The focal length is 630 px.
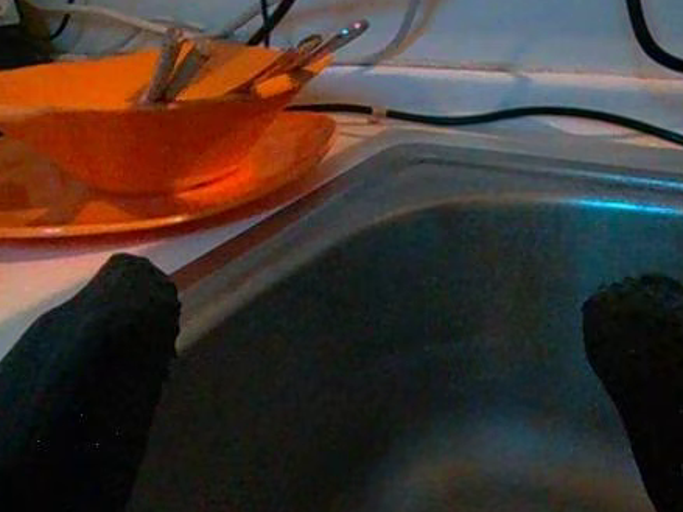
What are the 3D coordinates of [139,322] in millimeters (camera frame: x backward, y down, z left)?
(-81, 9, 26)

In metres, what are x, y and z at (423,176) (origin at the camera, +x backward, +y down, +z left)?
(-0.355, -0.044, -0.047)

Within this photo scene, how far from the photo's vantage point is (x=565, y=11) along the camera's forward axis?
0.38 meters

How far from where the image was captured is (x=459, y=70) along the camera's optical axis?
43.2cm

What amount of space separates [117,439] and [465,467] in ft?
1.05

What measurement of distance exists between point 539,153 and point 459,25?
11.1 cm

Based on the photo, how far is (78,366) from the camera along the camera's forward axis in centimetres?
6.9

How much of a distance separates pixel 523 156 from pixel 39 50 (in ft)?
1.64

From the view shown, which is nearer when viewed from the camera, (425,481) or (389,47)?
(425,481)

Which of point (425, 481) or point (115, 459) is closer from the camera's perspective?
point (115, 459)

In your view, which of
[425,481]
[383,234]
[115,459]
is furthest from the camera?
[425,481]

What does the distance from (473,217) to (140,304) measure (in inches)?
10.53

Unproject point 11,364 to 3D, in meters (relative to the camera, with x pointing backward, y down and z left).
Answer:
(-0.070, 0.012, 0.037)

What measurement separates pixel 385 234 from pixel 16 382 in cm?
25.5

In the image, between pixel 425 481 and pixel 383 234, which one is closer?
pixel 383 234

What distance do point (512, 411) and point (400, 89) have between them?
0.23m

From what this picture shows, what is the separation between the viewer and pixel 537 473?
0.36 m

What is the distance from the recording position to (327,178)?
0.35m

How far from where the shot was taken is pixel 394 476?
0.35 metres

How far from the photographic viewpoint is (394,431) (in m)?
0.35

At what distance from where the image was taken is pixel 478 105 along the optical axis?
423 millimetres

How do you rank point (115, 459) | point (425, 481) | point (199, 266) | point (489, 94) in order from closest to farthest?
point (115, 459) → point (199, 266) → point (425, 481) → point (489, 94)

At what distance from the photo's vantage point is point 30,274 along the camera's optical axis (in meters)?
0.27
